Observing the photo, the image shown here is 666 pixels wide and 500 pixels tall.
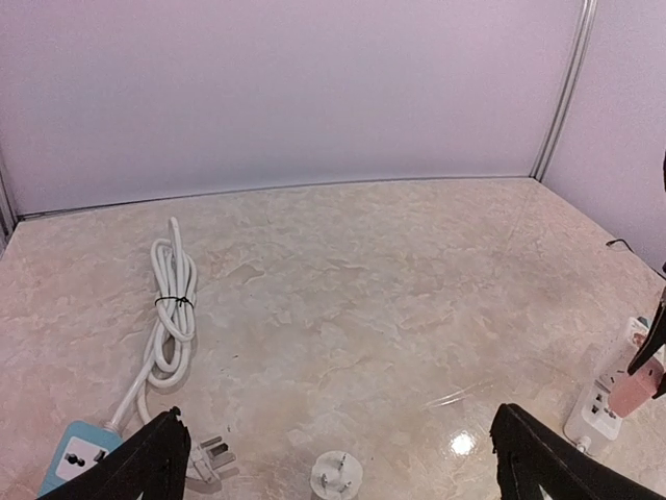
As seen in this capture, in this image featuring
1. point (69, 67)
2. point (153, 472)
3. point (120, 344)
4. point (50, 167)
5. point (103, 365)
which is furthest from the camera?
point (50, 167)

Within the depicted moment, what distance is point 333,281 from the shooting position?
1.379 ft

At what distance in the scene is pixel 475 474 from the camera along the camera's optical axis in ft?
0.804

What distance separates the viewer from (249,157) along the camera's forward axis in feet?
1.868

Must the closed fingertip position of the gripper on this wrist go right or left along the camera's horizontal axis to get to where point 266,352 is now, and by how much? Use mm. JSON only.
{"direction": "left", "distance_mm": 63}

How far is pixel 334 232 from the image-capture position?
503 mm

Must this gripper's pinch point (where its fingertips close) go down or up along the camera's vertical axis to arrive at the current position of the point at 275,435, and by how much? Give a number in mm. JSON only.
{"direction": "down", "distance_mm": 93}

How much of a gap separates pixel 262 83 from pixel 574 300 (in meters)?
0.562

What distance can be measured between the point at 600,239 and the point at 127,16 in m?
0.937

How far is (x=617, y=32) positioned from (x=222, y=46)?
892mm

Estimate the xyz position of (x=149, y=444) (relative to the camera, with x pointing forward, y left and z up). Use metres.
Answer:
(0.073, 0.045, -0.047)

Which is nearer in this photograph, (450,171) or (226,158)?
(226,158)

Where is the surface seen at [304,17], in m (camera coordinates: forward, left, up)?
(0.467, 0.044, 0.344)

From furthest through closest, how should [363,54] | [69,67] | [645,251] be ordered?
[645,251], [363,54], [69,67]

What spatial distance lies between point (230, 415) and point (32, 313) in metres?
0.251

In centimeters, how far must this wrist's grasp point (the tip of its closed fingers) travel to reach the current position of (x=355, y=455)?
19.3

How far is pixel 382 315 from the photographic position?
0.387 meters

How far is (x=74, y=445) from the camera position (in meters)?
0.185

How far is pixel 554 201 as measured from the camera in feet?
2.473

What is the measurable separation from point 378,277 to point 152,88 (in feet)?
1.324

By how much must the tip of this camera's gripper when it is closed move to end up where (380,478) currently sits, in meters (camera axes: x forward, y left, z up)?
(0.145, -0.034, -0.121)

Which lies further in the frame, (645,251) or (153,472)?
(645,251)

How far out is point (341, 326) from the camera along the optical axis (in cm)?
36.4

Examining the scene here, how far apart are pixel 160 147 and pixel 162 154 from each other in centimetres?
1.3

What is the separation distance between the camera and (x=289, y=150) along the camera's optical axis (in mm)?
592

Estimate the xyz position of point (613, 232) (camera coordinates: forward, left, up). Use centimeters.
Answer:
(72.7, -69.0, 4.4)

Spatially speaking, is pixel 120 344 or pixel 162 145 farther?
pixel 162 145
